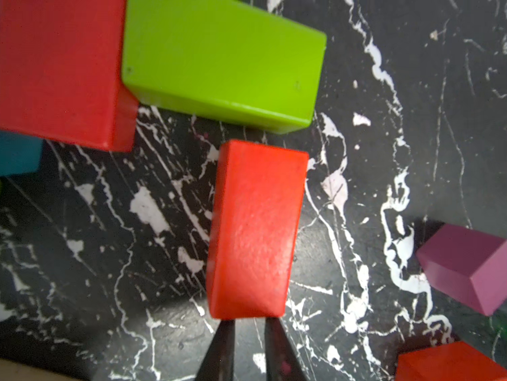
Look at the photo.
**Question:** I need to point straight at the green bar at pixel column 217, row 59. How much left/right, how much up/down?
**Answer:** Left 1.0 cm, up 9.2 cm.

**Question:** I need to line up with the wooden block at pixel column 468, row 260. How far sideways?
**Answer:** Right 11.2 cm.

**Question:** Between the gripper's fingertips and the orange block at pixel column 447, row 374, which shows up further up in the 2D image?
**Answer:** The gripper's fingertips.

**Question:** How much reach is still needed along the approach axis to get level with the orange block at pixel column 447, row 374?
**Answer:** Around 1.4 cm.

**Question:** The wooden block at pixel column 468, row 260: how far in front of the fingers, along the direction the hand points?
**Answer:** Around 2.8 cm.

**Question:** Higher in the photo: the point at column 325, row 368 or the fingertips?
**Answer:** The fingertips.

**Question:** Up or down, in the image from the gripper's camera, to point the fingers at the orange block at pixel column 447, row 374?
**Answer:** Down.

